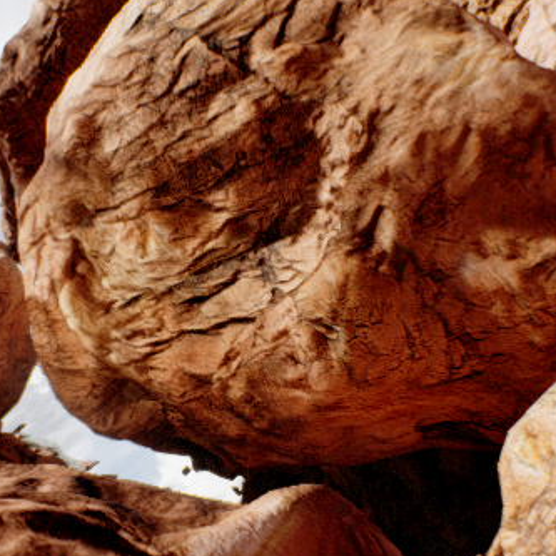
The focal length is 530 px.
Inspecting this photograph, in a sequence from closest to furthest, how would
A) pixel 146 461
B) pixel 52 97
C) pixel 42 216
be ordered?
pixel 42 216, pixel 52 97, pixel 146 461

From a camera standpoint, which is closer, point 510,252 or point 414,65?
point 510,252

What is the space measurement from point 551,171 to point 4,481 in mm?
19355

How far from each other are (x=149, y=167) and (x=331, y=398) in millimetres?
11963

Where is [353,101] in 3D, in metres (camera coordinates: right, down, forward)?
(2.54, -6.39, 21.79)

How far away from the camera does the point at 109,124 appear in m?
23.6

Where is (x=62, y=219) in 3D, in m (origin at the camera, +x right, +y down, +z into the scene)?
(-9.89, -2.67, 23.70)

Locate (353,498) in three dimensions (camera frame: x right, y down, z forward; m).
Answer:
(5.10, 15.40, 36.87)

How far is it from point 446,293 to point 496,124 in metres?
5.58

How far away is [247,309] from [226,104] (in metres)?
8.33

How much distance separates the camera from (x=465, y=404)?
2044 cm

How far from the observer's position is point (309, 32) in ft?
79.9

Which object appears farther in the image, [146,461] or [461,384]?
[146,461]

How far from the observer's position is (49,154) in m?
27.1

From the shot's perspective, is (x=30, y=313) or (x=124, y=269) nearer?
(x=124, y=269)

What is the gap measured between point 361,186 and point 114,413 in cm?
1527

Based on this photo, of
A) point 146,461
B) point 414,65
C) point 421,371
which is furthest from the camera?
point 146,461

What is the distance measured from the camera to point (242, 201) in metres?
22.0

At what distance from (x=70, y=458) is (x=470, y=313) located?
51201mm

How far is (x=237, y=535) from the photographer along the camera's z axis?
14.7 feet

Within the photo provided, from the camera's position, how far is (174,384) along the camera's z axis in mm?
21775

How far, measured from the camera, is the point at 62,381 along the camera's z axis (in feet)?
79.6

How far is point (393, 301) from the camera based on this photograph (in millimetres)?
19977
